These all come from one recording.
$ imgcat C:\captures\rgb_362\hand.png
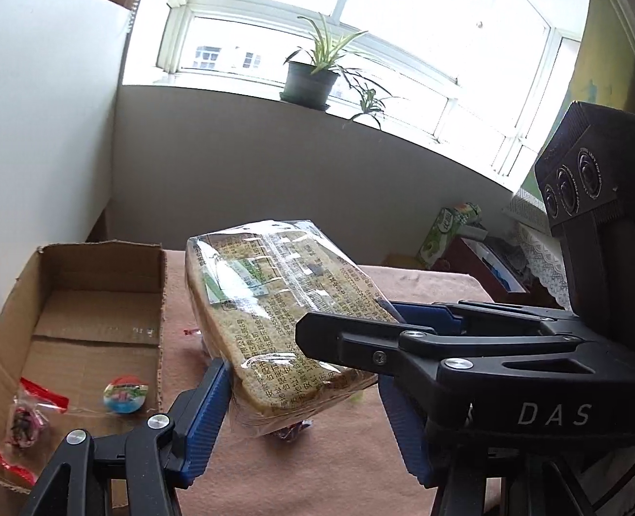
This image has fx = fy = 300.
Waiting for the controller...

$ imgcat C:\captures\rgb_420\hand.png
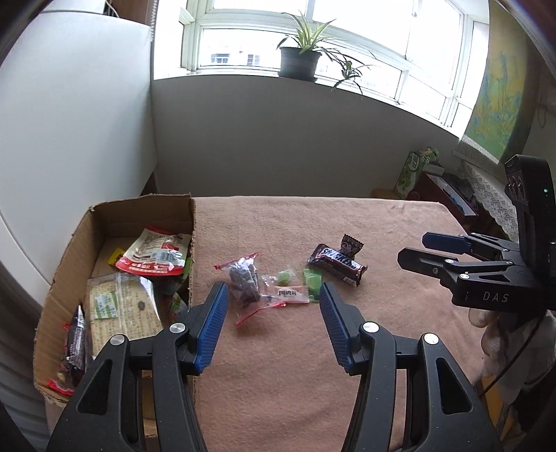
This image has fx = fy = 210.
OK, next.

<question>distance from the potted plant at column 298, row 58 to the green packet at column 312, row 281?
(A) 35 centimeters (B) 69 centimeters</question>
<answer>(B)</answer>
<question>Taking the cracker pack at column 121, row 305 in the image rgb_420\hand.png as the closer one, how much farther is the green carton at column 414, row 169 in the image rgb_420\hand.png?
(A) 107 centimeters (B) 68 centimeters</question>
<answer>(B)</answer>
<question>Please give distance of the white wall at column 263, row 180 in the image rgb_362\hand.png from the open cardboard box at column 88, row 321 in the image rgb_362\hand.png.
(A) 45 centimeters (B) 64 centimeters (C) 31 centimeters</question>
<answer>(B)</answer>
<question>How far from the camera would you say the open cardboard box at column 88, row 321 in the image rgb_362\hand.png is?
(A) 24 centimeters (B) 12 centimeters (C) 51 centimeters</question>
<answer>(A)</answer>
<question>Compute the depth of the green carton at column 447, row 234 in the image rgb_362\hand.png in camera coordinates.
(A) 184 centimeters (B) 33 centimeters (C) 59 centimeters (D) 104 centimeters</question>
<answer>(D)</answer>
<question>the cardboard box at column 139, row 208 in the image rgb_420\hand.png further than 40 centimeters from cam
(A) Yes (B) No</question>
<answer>(B)</answer>
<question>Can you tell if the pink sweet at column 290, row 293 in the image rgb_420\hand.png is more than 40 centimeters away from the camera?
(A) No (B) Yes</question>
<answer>(A)</answer>
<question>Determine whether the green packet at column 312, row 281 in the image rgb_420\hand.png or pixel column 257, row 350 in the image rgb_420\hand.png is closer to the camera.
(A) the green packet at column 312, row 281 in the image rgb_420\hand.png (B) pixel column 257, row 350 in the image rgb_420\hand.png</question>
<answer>(B)</answer>
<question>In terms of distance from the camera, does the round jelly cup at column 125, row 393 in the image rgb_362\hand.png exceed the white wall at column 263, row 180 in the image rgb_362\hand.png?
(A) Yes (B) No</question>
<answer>(B)</answer>
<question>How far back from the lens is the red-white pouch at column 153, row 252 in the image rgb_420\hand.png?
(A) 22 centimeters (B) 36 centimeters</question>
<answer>(A)</answer>
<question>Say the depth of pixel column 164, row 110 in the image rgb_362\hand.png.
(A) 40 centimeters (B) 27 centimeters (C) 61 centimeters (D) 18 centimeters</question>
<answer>(C)</answer>
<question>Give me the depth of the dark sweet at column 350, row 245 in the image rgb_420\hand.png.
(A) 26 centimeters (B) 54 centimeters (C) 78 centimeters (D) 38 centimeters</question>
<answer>(A)</answer>
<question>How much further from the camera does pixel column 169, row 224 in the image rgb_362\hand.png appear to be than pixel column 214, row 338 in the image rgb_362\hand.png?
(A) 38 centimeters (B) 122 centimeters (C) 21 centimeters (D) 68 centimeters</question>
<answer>(D)</answer>
